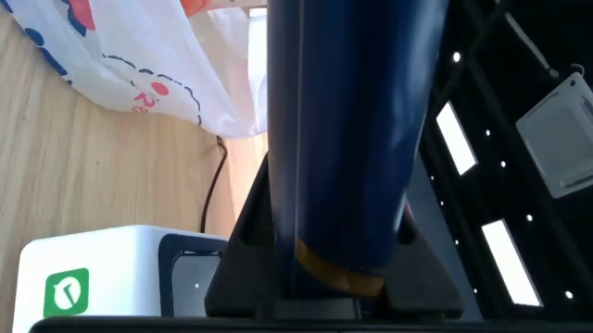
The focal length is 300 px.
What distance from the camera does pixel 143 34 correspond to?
0.174 metres

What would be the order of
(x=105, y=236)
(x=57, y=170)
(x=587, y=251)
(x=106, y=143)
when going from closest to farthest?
(x=105, y=236) < (x=57, y=170) < (x=106, y=143) < (x=587, y=251)

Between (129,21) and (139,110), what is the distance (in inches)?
3.00

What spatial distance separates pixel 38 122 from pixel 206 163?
278mm

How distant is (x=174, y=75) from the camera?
0.194 m

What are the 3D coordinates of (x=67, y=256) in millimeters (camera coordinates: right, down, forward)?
(-99, 39, 131)

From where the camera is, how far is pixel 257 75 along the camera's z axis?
25.3 centimetres

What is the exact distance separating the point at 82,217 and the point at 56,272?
0.058m

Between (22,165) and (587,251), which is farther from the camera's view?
(587,251)

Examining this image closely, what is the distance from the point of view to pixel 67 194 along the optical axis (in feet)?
0.560

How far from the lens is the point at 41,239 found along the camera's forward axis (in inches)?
5.82

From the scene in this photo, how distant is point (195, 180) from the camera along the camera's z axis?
0.381m

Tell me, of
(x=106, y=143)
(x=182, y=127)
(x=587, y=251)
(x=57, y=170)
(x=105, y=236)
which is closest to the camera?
(x=105, y=236)

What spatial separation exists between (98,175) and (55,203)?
0.043 metres

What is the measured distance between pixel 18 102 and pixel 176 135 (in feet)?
0.651

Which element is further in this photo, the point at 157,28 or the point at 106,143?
the point at 106,143

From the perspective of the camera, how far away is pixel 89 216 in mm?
184

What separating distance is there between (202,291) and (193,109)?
0.121m

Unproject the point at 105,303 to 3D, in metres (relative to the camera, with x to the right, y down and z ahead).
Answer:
(-0.079, 0.057, 0.126)

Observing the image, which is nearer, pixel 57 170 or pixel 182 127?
pixel 57 170

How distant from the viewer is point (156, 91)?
0.664 feet

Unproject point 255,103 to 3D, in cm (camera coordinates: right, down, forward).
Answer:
(-3.2, -5.3, 25.2)

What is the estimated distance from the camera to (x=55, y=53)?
0.551 feet
